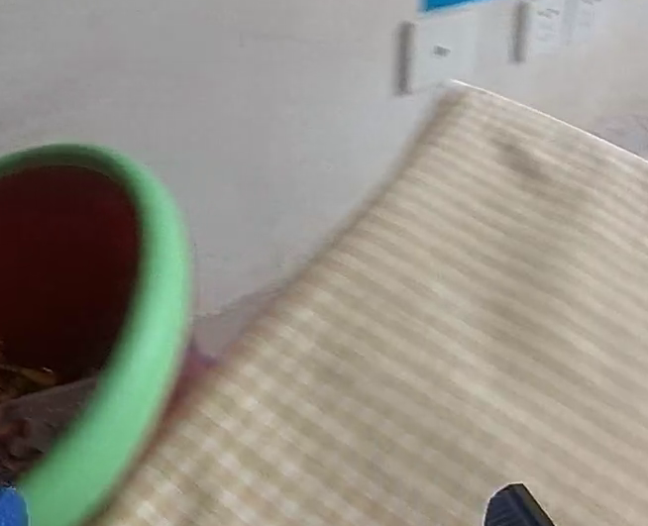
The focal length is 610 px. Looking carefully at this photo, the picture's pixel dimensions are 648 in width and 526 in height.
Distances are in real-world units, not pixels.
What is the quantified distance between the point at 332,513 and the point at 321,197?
50.1cm

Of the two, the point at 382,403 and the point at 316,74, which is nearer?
the point at 382,403

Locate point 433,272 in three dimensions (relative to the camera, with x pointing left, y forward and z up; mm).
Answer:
(-52, 286, -4)

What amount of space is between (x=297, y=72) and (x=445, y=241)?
1.047 ft

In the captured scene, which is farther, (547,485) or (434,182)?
(434,182)

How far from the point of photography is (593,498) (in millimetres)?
211

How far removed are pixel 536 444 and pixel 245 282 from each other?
0.519 meters

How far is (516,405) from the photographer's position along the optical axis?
0.239 m

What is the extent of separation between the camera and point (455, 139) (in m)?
0.351

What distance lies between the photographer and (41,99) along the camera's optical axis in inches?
17.06

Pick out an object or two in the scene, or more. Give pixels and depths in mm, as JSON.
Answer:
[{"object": "yellow checked cloth", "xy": [550, 402], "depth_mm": 240}]

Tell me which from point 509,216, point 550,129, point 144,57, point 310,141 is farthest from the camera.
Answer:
point 310,141

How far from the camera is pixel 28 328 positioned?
0.407 meters

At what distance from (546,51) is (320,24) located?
0.351 m

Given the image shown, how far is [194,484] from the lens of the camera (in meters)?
0.218

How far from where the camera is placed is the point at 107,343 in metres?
0.419

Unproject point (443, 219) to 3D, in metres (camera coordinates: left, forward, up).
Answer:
(-0.061, 0.308, 0.023)

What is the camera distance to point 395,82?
2.059 ft
